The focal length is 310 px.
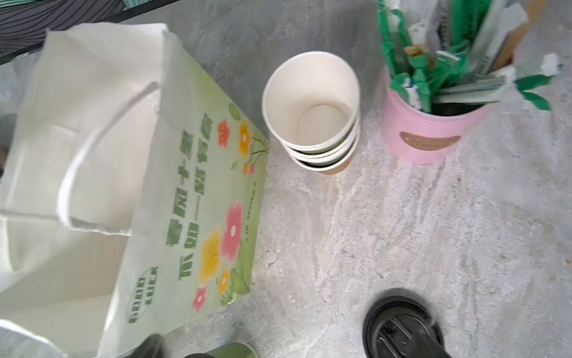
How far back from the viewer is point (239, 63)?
0.508 metres

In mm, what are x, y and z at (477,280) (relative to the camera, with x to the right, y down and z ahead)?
(225, 111, 366)

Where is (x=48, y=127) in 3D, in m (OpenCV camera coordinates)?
(-0.192, -0.039, 0.248)

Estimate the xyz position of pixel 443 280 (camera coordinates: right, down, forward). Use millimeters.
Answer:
(190, 114, 375)

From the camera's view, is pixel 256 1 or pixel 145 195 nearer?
pixel 145 195

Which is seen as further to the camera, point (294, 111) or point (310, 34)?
point (310, 34)

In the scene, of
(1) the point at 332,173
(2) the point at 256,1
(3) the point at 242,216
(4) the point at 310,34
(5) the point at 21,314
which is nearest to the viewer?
(5) the point at 21,314

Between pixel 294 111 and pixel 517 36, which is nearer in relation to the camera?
pixel 517 36

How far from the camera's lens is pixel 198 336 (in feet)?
1.454

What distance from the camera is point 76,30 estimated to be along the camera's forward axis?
0.243 metres

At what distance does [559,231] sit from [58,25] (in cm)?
91.3

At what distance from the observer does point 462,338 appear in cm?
36.0

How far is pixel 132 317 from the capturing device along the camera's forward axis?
202mm

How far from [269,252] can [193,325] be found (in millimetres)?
150

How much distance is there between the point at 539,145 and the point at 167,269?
17.06 inches

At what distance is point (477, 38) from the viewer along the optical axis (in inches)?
10.75

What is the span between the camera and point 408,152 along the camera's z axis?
0.374m

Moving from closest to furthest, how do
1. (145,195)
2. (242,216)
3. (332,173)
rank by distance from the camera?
(145,195), (242,216), (332,173)

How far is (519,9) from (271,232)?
34.6cm

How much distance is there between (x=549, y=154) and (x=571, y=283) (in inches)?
5.46

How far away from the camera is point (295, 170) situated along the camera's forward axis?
449mm

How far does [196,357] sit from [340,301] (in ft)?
0.601

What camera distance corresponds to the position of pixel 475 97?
0.235 m
